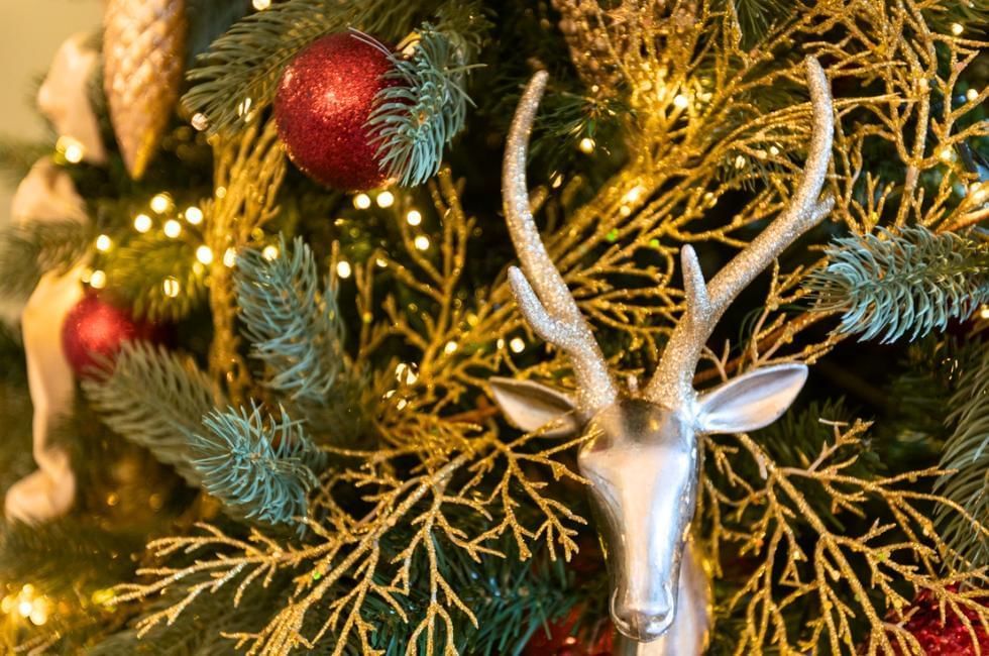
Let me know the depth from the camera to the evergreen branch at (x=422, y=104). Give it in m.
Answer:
~0.692 metres.
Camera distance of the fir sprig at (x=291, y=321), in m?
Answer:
~0.751 metres.
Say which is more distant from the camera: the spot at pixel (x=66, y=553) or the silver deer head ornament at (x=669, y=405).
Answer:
The spot at pixel (x=66, y=553).
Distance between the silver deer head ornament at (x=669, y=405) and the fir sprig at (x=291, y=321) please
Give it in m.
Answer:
~0.208 metres.
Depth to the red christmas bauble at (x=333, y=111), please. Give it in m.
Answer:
~0.693 metres.
